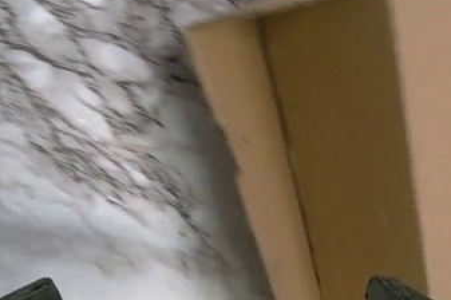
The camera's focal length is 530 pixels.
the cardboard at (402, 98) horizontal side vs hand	Right.
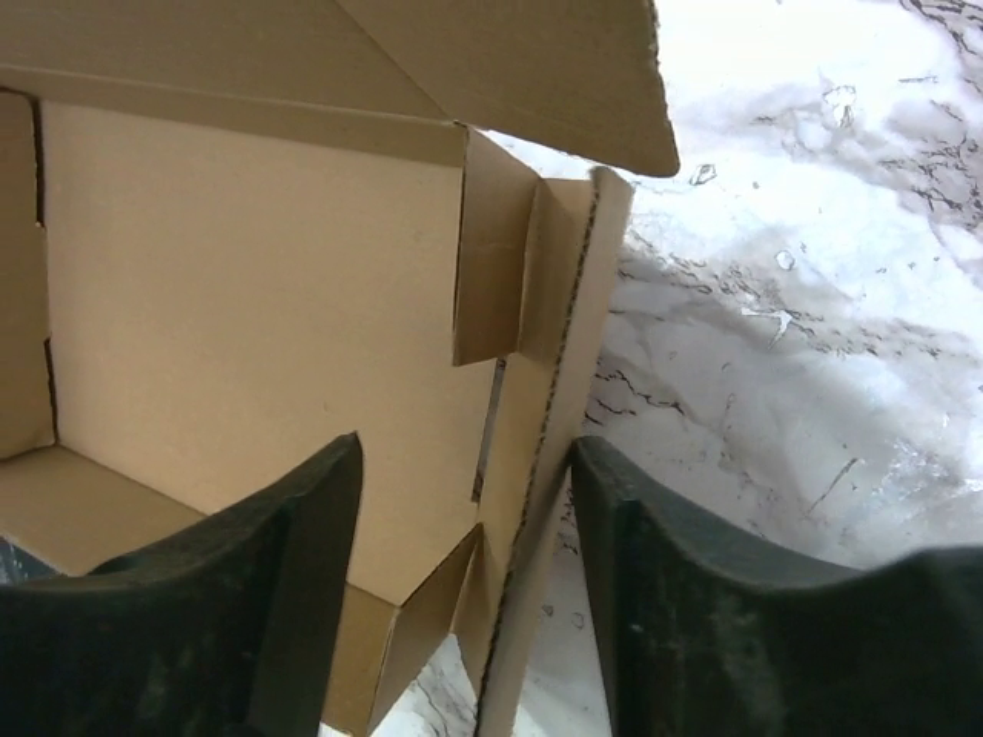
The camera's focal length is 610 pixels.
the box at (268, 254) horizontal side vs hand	Left.
